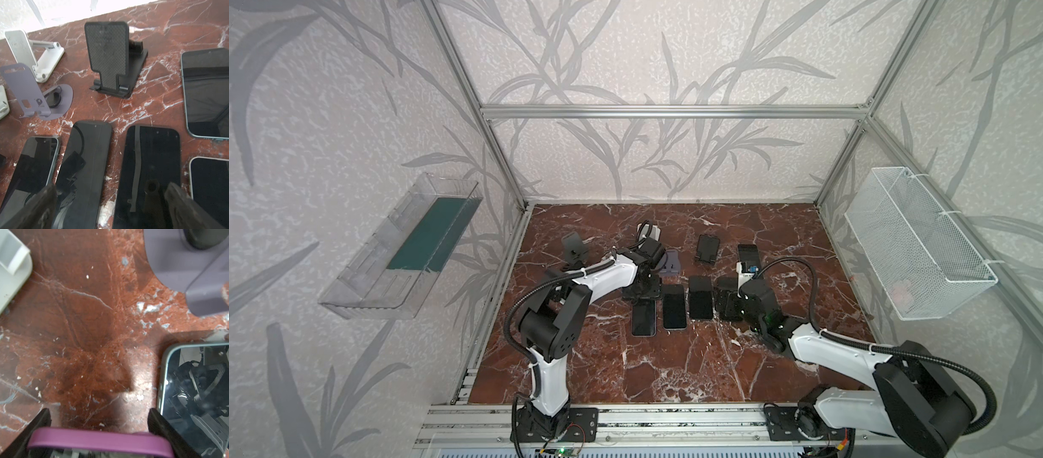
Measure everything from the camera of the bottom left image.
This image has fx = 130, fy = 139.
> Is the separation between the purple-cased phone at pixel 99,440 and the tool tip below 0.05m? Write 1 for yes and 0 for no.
1
